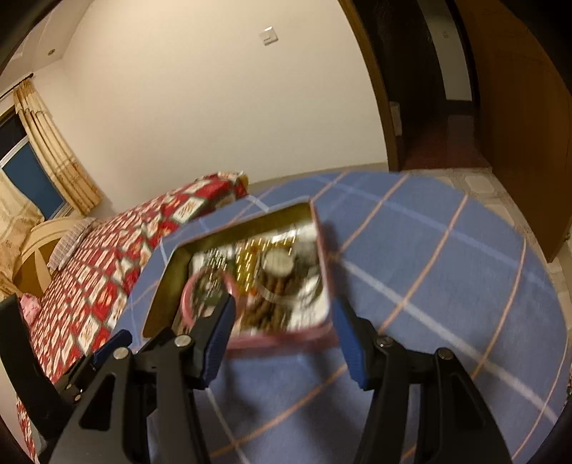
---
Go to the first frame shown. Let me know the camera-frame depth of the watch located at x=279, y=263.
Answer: 205 mm
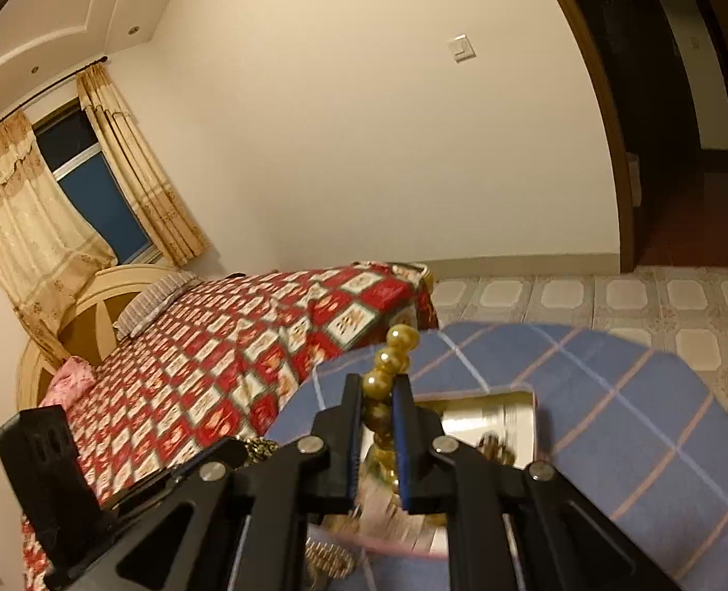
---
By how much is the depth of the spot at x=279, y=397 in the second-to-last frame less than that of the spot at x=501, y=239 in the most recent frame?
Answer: 1191 mm
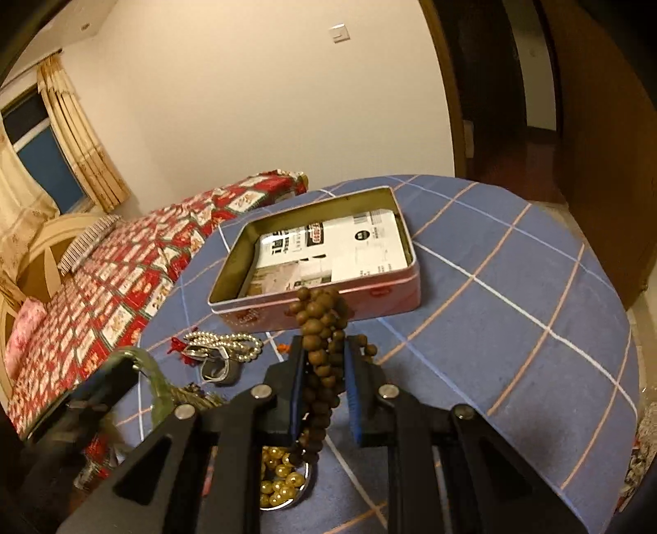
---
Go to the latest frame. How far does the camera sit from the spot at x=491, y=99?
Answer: 1596 mm
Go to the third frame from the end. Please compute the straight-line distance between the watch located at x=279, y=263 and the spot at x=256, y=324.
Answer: 61 mm
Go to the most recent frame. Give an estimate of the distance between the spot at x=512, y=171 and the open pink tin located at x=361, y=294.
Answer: 1998 mm
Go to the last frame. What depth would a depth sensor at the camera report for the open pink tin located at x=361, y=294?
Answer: 195 mm
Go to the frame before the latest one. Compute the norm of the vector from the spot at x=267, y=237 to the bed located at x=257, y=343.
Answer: 1805 mm
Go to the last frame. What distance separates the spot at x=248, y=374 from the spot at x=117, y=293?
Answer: 468 mm
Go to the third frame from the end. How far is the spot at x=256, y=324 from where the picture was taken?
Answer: 187 mm
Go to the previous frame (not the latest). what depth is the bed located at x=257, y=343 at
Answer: 626 mm
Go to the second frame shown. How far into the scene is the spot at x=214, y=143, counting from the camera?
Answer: 1922 mm
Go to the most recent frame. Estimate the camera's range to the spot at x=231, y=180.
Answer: 1713 mm
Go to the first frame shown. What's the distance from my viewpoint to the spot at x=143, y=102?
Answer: 1199 mm
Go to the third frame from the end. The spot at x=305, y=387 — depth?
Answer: 143 mm
